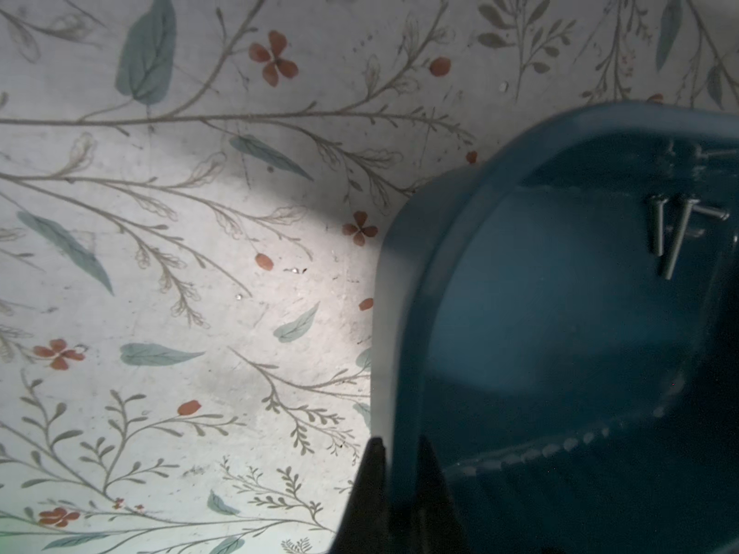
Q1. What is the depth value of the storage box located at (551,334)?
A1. 15.6 centimetres

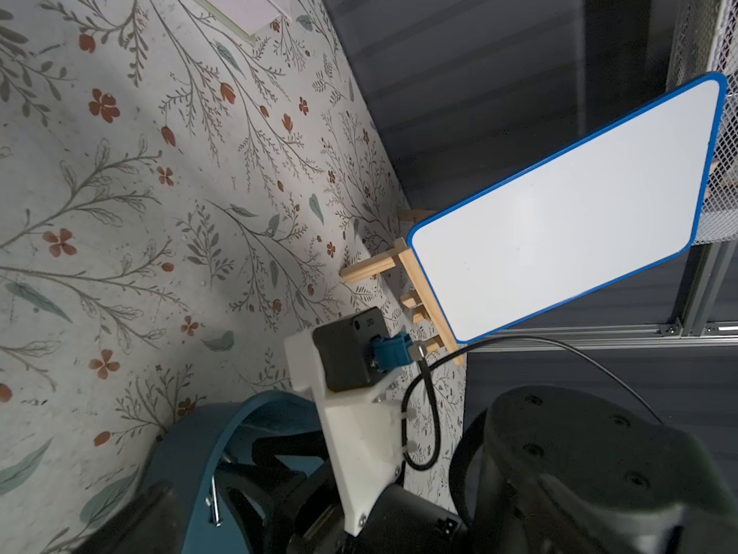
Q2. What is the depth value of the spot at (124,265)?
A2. 19.7 centimetres

